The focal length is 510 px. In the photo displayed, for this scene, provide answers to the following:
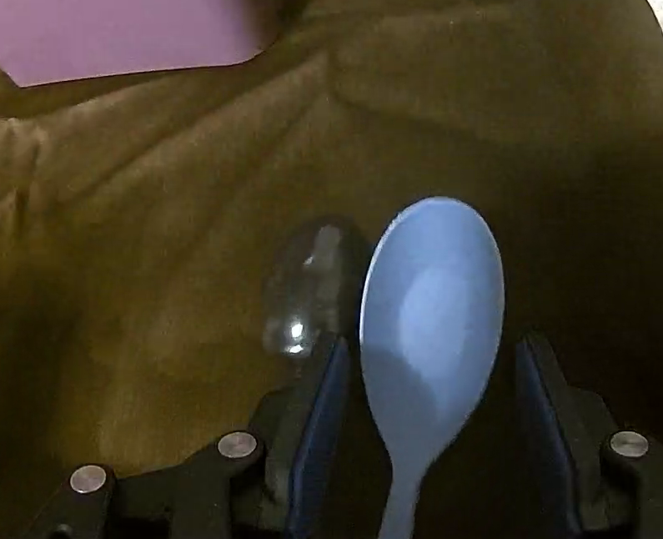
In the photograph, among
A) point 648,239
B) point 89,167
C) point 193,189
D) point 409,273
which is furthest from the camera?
point 89,167

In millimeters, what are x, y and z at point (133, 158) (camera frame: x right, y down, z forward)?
(-80, -41, 189)

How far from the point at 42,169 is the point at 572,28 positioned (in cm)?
21.7

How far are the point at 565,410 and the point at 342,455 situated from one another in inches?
2.32

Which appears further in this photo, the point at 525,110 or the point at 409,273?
the point at 525,110

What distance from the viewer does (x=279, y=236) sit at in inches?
6.15

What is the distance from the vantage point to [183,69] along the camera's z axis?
20.9cm

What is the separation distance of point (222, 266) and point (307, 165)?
0.043m

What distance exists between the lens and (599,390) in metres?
0.106

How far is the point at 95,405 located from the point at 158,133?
0.348 ft

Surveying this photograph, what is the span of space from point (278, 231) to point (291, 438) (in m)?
0.082

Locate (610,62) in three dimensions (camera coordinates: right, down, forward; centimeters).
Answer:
(6.8, -5.1, 10.5)

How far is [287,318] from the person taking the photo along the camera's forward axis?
139mm

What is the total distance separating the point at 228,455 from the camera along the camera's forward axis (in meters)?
0.082

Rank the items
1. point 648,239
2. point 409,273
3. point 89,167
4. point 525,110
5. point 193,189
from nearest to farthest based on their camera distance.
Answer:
point 648,239 → point 409,273 → point 525,110 → point 193,189 → point 89,167

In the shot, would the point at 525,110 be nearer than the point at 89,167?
Yes

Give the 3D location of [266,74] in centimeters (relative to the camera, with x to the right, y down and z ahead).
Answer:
(-2.8, -7.5, 19.0)

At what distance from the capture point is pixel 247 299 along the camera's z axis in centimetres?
14.9

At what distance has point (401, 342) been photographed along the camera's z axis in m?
0.119

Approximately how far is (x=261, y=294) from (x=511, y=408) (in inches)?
2.98

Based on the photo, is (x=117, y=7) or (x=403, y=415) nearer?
(x=403, y=415)

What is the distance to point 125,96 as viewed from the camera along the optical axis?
0.209 meters

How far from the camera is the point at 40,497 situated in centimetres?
13.4
